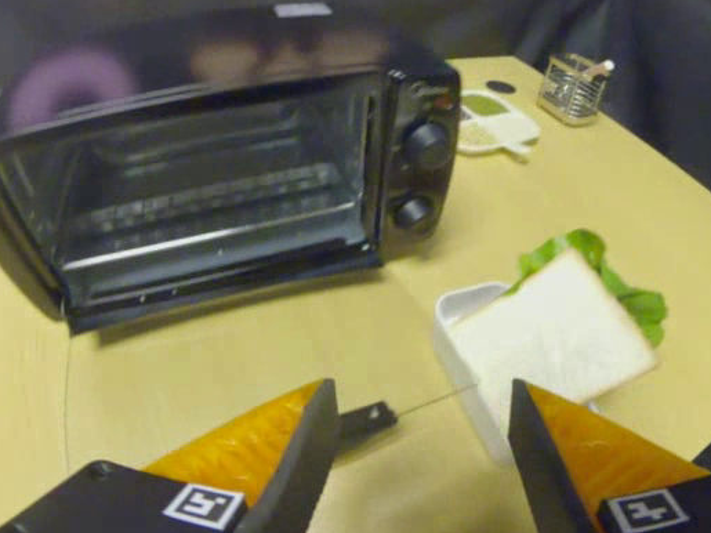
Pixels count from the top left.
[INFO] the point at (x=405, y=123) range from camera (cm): 29
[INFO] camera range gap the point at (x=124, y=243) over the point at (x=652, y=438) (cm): 6
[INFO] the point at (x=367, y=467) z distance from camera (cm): 27
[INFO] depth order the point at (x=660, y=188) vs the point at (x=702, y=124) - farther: point at (x=702, y=124)
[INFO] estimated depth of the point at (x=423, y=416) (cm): 30
